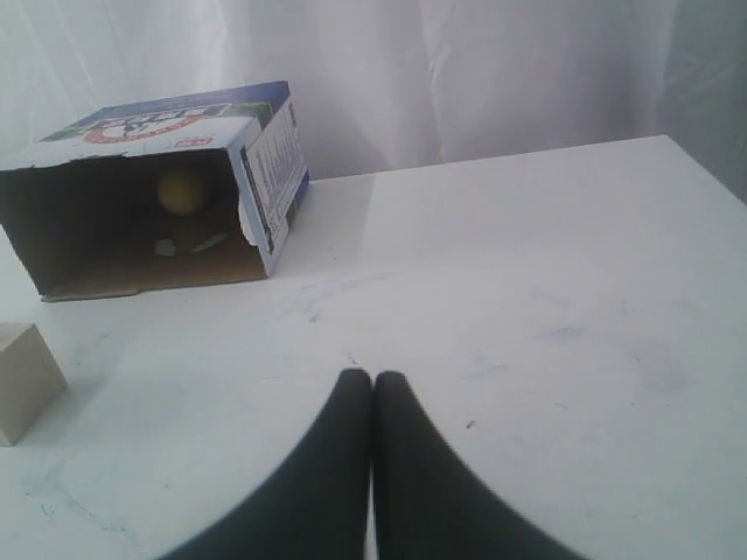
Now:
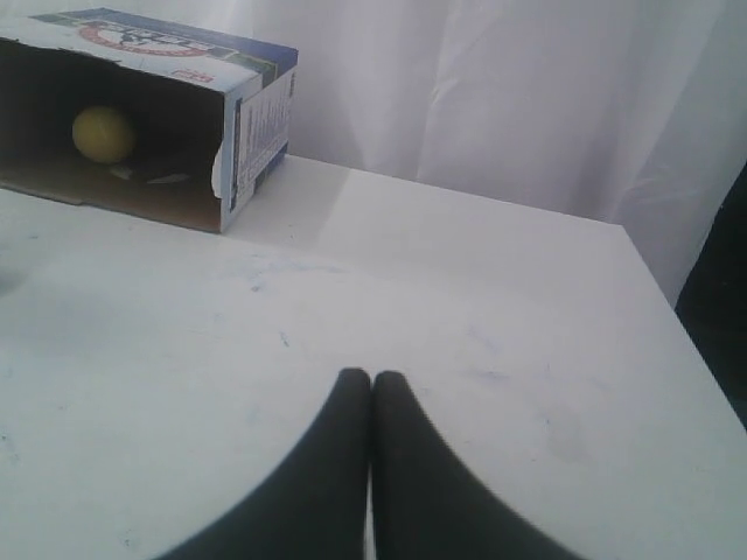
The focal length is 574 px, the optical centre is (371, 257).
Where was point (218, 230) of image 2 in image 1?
[265, 275]
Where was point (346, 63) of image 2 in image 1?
[336, 75]
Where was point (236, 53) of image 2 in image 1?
[229, 105]
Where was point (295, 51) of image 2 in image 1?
[285, 83]
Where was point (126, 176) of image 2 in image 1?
[171, 253]
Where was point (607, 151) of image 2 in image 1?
[623, 64]
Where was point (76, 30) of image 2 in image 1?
[83, 138]
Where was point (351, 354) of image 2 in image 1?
[420, 353]
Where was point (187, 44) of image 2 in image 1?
[183, 114]
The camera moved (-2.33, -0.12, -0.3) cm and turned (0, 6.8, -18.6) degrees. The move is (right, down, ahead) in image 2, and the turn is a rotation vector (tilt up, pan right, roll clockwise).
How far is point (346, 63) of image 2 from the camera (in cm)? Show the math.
Same point in image 1: (336, 75)
Lens distortion: small
With the camera's turn undone = (336, 75) rotated by (0, -6.8, 18.6) degrees = (329, 61)
Shift in x = 329 - 346 = -17 px
Pixels from centre = 329 - 371 = -42 px
Depth = (focal length * move right - pixels from centre * move ahead) / shift = (574 * (-2.33) - (-42) * (-0.3)) / (-17) = (-1337.42 - 12.6) / (-17) = -1350.02 / (-17) = 79.4 cm
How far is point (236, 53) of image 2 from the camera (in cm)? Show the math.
Same point in image 1: (229, 105)
Lens distortion: small
With the camera's turn undone = (229, 105) rotated by (0, -6.8, 18.6) degrees = (214, 50)
Shift in x = 214 - 236 = -22 px
Pixels from centre = 214 - 371 = -157 px
Depth = (focal length * move right - pixels from centre * move ahead) / shift = (574 * (-2.33) - (-157) * (-0.3)) / (-22) = (-1337.42 - 47.1) / (-22) = -1384.52 / (-22) = 62.9 cm
